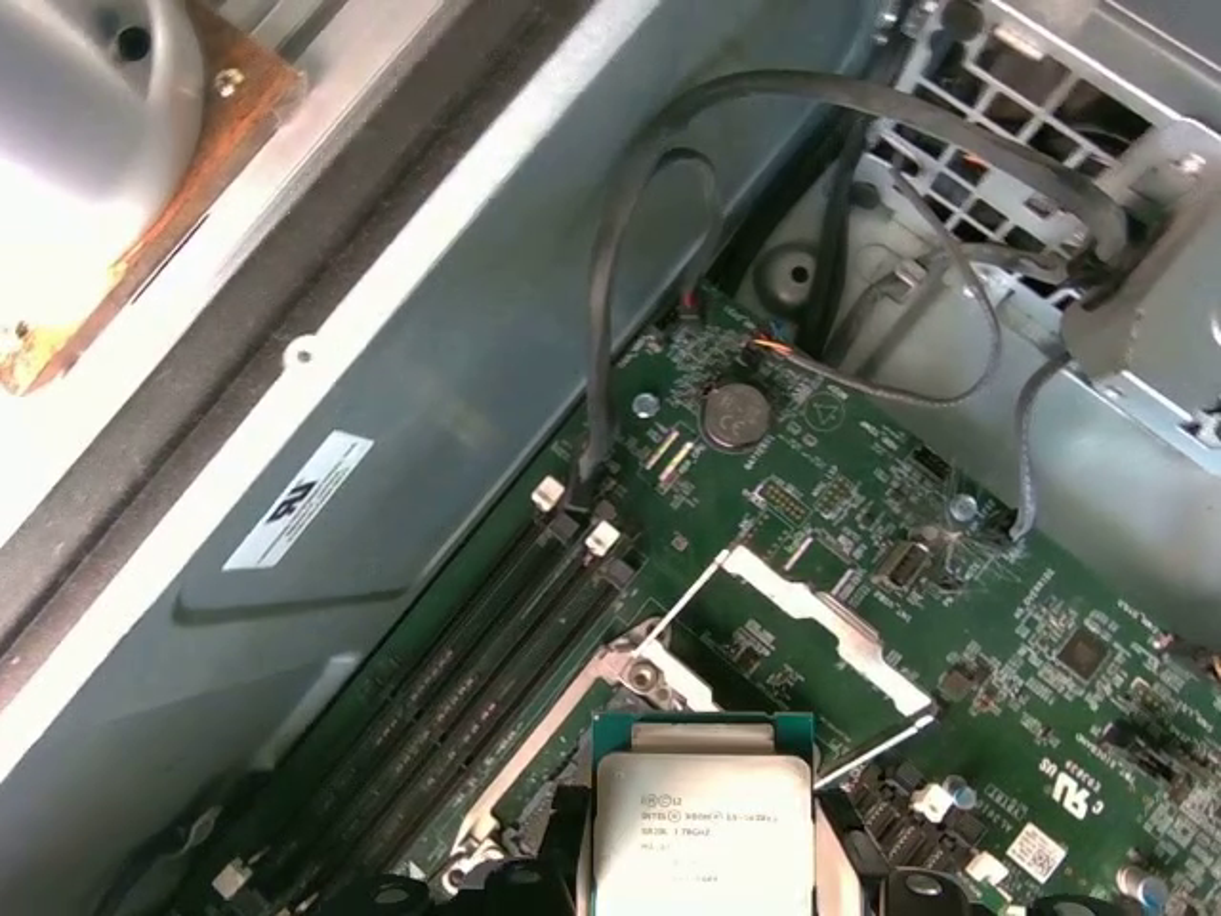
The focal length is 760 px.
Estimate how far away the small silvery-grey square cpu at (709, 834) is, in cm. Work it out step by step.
Physical size ≈ 4.3 cm
Opposite edges: (594, 834), (811, 834)
Apparent size = 811 - 594 = 217 px
Distance from the camera = focal length * physical size / apparent size = 760 * 4.3 / 217 = 15.1 cm
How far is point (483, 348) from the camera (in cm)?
15.3
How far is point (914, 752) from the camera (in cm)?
21.9
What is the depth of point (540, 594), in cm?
23.1
